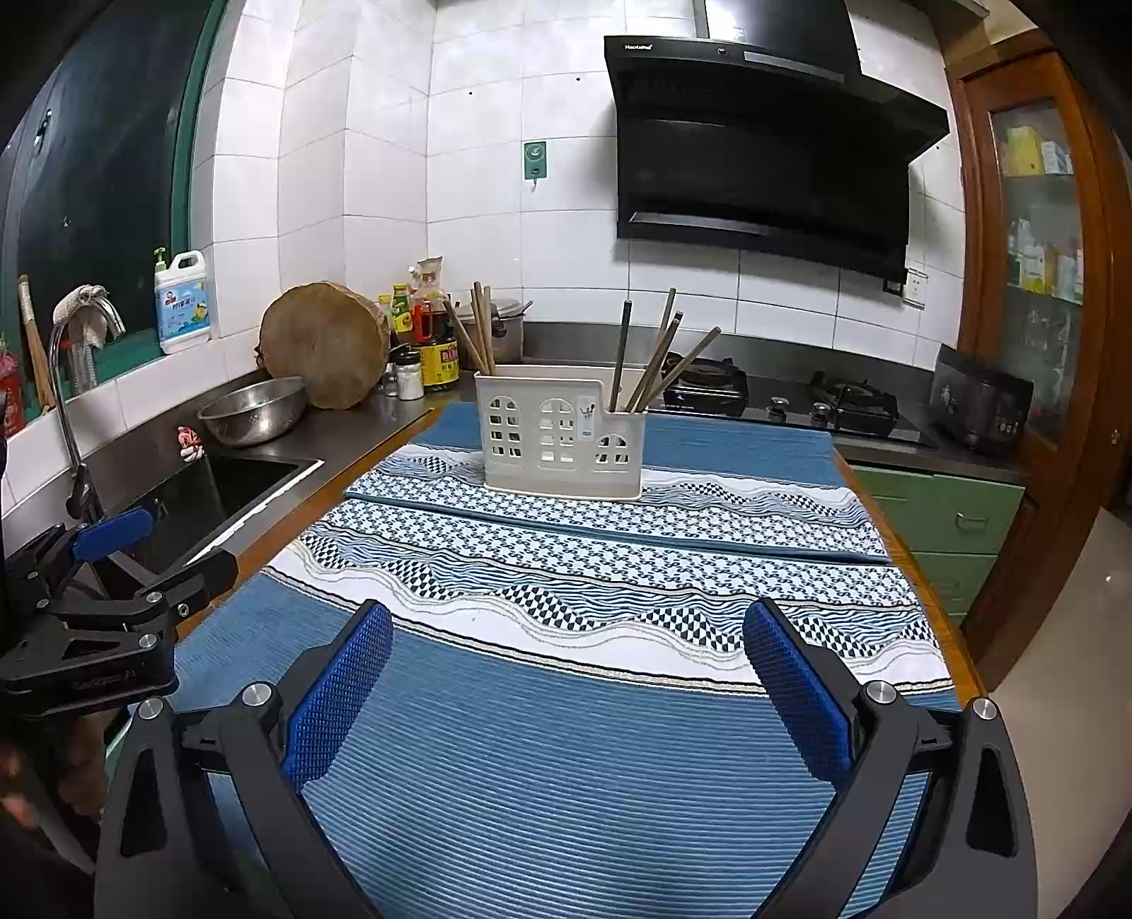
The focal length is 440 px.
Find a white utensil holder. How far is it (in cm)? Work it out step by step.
Pixel: (562, 442)
Edge pixels: (479, 430), (644, 443)
Span in the image = √((644 - 479)² + (443 - 430)²) = 166 px
Real span ≈ 19.1 cm
Depth = focal length · real span / span in the image = 440 · 19.1 / 166 = 50.6 cm
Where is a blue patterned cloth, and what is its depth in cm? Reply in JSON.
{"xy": [567, 764], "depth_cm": 22.9}
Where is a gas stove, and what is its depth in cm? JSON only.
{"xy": [814, 407], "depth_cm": 86.9}
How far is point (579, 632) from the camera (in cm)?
33.1
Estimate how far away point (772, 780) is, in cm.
20.3
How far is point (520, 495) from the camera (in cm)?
52.3
